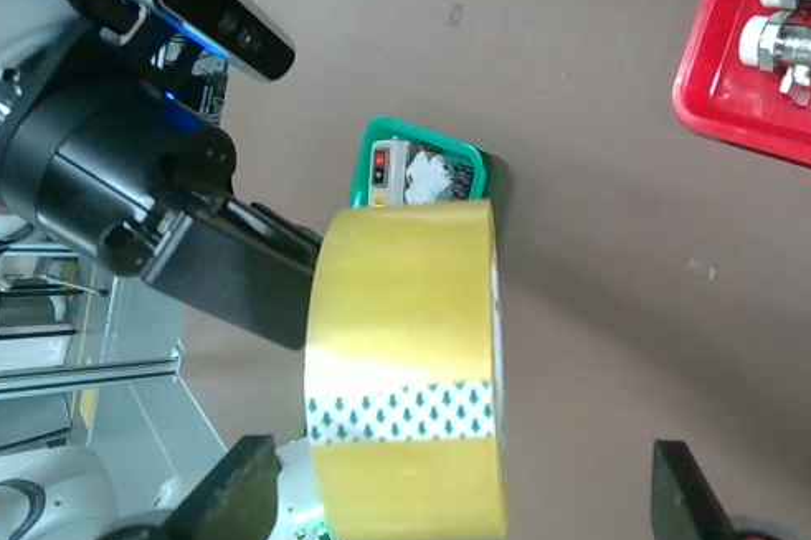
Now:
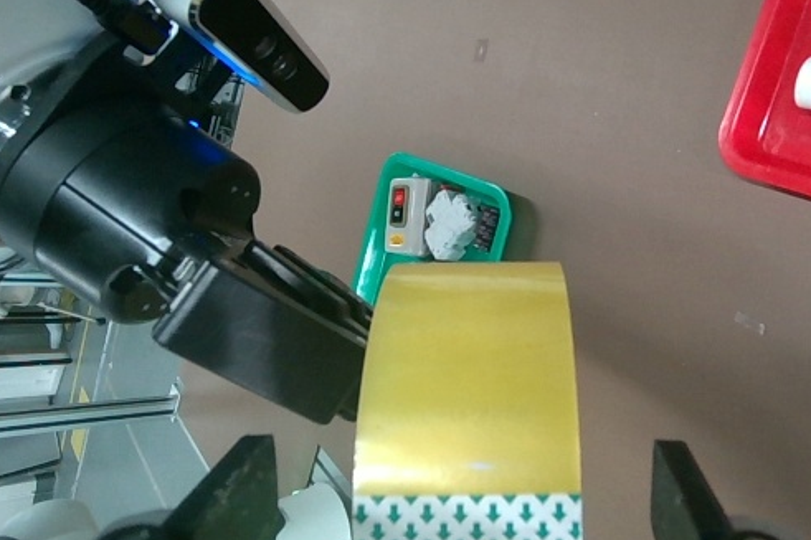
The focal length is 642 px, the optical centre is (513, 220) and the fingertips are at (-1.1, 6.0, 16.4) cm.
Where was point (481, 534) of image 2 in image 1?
[410, 417]
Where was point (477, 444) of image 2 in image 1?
[406, 346]
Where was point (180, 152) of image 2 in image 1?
[158, 121]
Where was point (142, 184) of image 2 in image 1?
[125, 150]
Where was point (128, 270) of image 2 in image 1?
[118, 226]
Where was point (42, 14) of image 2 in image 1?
[22, 3]
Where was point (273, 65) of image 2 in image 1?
[238, 39]
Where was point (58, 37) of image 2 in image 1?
[39, 23]
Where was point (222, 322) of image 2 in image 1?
[199, 263]
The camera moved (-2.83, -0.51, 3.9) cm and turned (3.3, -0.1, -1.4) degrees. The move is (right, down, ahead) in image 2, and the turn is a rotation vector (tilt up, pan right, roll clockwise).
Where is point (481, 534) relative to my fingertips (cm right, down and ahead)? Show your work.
Match in image 1: (410, 417)
Lens distortion: small
With the camera's turn undone = (410, 417) rotated by (-3.3, 0.1, 1.4) degrees = (404, 456)
Shift in y = 456 - 534 = -78 px
Pixels from centre = 456 - 220 = 236 px
Depth = (focal length * move down - pixels from centre * move ahead) / shift = (642 * (-0.51) - 236 * 3.9) / (-78) = (-327.42 - 920.4) / (-78) = -1247.82 / (-78) = 16.0 cm
Right of the camera = (x - centre x) * depth / focal length = (481 - 513) * 16.0 / 642 = -0.8 cm
Down from the camera = (y - centre y) * depth / focal length = (534 - 220) * 16.0 / 642 = 7.8 cm
Offset = (right, down, depth) - fingertips = (-0.8, 7.8, 16.0) - (-1.1, 6.0, 16.4) = (0.3, 1.8, -0.4) cm
Would closing now pinch that exact spot? no
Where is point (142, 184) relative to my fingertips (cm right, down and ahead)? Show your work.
Match in image 1: (125, 150)
Lens distortion: small, but the point shifts too little to triangulate reliably
Depth by eye: about 24.9 cm
Right of the camera = (x - centre x) * depth / focal length = (142 - 513) * 24.9 / 642 = -14.4 cm
Down from the camera = (y - centre y) * depth / focal length = (184 - 220) * 24.9 / 642 = -1.4 cm
Offset = (right, down, depth) - fingertips = (-14.4, -1.4, 24.9) - (-1.1, 6.0, 16.4) = (-13.3, -7.4, 8.5) cm
Would closing now pinch that exact spot? no
